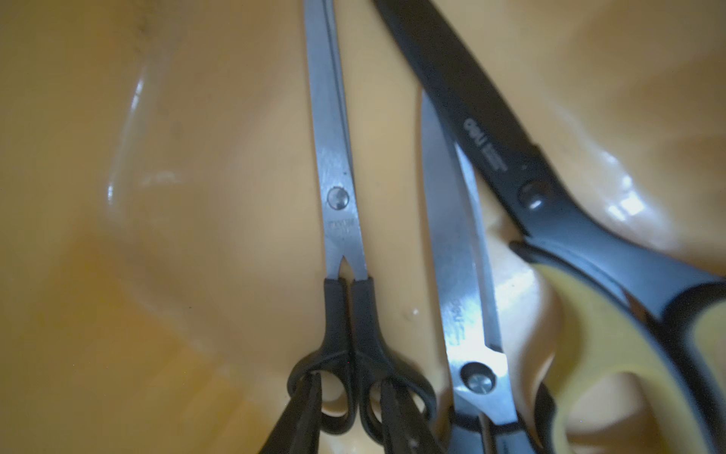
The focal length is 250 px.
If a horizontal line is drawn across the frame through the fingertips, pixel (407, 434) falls below it.
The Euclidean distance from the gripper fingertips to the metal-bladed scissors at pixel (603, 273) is 3.2in.
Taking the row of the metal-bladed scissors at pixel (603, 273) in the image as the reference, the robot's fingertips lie below it.
